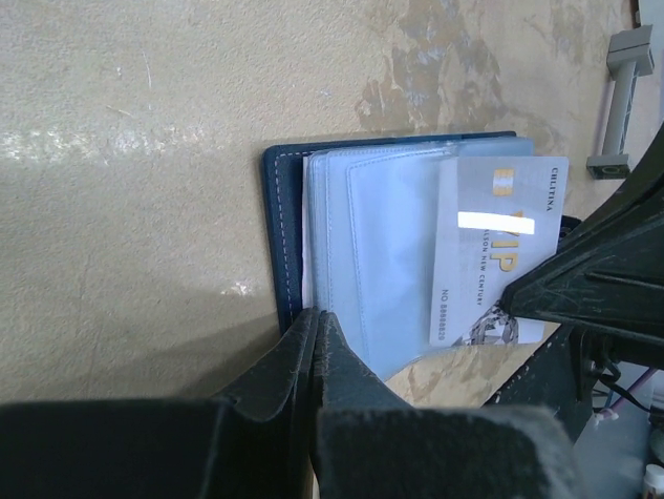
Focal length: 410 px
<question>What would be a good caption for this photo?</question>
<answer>A robotic gripper handles a card on top of a light blue stitched wallet.</answer>
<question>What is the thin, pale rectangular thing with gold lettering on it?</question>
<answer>A VIP card</answer>
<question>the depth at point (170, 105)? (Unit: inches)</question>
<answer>4.5 in.</answer>
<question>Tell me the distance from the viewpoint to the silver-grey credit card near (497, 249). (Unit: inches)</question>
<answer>6.8 in.</answer>
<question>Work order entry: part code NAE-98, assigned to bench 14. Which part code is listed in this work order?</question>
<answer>NAE-98</answer>
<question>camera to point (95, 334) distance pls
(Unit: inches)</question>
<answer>4.2 in.</answer>
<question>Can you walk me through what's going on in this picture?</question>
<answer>Black gripper fingers reach in over a worn, beige surface, and one of them is touching a pale card. The card lies on a light blue, stitched wallet-like item with a dark blue edge behind it. Some grey hardware and cables show at the right side.</answer>
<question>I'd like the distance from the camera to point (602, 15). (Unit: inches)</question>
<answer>14.0 in.</answer>
